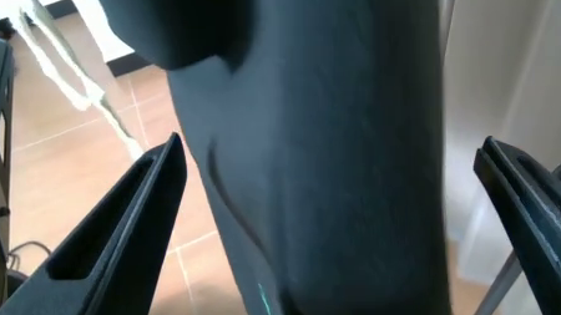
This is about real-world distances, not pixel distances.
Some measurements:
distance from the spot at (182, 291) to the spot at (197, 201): 0.35 m
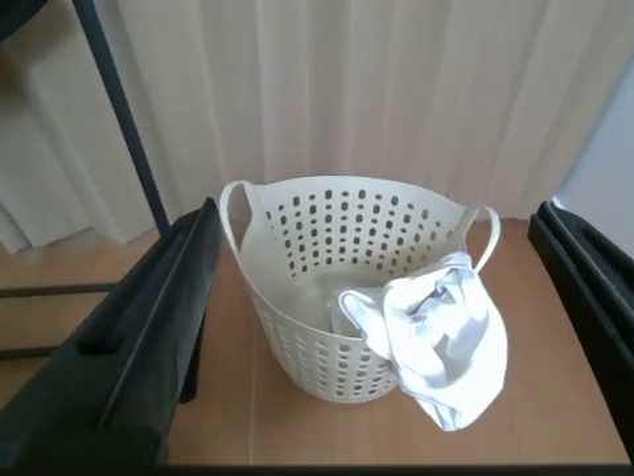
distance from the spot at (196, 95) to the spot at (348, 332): 0.61 m
